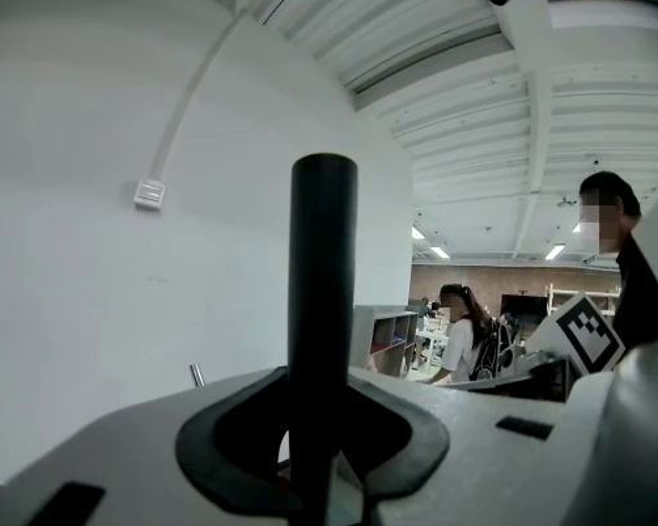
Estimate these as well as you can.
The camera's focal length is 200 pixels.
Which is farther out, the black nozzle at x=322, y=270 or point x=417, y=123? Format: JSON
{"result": "point x=417, y=123"}
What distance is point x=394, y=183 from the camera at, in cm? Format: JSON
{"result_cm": 173.8}
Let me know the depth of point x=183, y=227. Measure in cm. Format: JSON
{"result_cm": 57.6}
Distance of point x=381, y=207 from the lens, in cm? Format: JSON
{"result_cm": 152.7}
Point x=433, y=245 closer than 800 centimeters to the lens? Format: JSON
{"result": true}
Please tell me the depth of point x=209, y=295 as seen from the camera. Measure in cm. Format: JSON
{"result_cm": 63.7}
